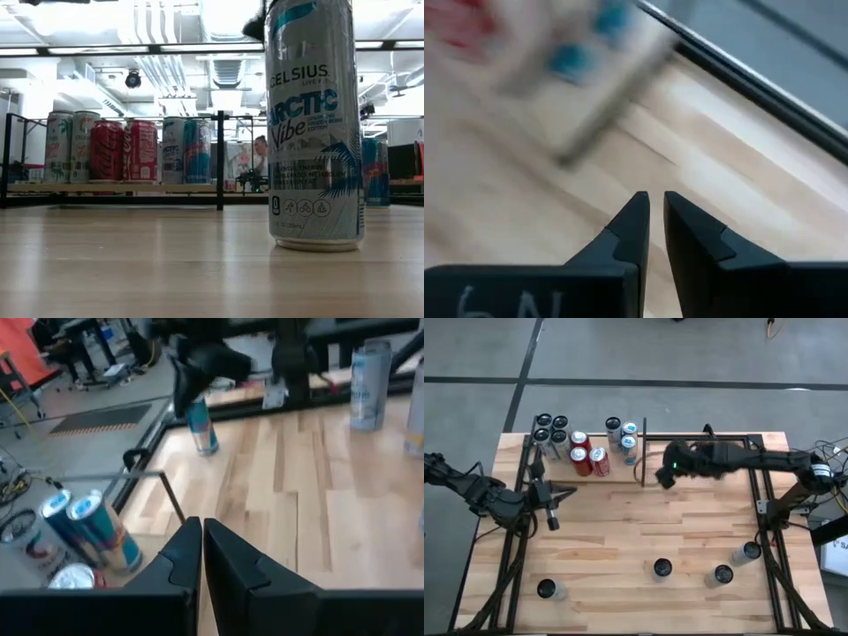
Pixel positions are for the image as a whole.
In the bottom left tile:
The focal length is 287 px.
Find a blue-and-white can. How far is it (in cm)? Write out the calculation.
Location: (201, 426)
Edge pixels: (191, 430), (211, 423)
Apparent size = sqrt((211 - 191)**2 + (430 - 423)**2) = 21 px
True size ~ 4.7 cm
Distance from the camera = focal length * true size / apparent size = 287 * 4.7 / 21 = 64.2 cm
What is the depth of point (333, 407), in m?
0.655
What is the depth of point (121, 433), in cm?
293.9
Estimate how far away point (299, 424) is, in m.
0.648
